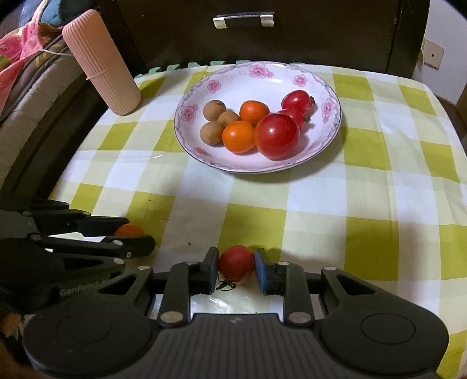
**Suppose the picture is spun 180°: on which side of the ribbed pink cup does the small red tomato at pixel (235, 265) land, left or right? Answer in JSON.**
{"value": "left"}

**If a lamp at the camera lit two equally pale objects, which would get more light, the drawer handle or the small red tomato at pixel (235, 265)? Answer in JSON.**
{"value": "the small red tomato"}

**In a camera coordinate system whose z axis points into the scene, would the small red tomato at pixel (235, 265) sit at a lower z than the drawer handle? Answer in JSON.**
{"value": "yes"}

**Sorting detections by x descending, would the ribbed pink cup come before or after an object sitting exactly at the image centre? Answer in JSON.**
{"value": "after"}

